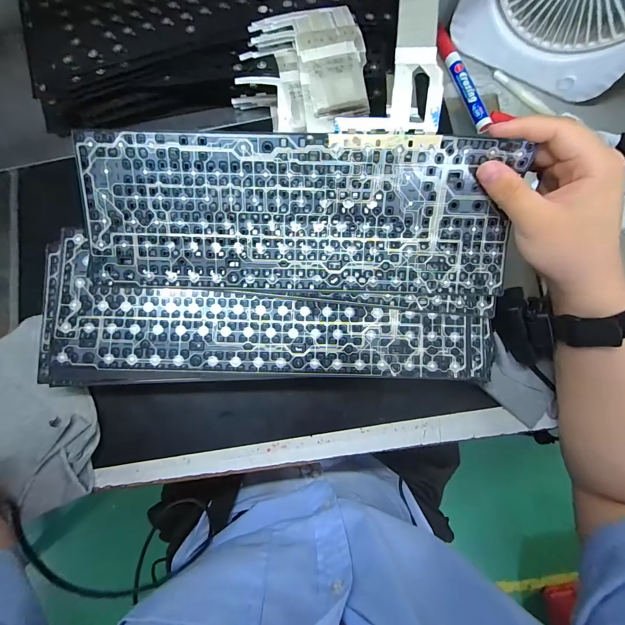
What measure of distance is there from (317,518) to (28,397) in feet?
0.951

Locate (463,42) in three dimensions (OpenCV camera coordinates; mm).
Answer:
(178, -319, 372)

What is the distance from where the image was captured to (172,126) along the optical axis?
0.337 meters

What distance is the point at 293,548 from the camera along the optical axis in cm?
27.4

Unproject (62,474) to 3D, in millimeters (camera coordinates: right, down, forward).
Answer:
(-225, 146, 283)

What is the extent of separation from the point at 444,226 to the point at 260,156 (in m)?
0.157

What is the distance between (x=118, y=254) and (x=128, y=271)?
1.6cm

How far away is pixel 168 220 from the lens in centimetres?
25.8

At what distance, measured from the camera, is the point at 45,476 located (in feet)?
0.924

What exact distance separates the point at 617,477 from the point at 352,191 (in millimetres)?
334

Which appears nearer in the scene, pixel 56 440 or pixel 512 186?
pixel 512 186

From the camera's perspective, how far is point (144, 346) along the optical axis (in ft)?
0.865

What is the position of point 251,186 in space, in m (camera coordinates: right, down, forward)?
(-0.049, -0.100, 0.251)

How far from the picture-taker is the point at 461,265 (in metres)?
0.263

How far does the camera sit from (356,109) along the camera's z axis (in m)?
0.299

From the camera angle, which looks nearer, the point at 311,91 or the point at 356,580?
the point at 356,580

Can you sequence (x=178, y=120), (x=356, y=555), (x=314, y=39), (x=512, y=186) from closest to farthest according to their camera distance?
(x=512, y=186) → (x=356, y=555) → (x=314, y=39) → (x=178, y=120)

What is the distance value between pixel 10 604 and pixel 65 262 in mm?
237

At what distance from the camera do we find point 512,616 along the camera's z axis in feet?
0.706

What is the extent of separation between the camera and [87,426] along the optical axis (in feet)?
0.936

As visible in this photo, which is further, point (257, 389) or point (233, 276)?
point (257, 389)

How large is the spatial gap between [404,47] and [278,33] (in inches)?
5.67

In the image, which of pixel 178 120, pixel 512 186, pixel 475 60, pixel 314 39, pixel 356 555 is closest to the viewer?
pixel 512 186
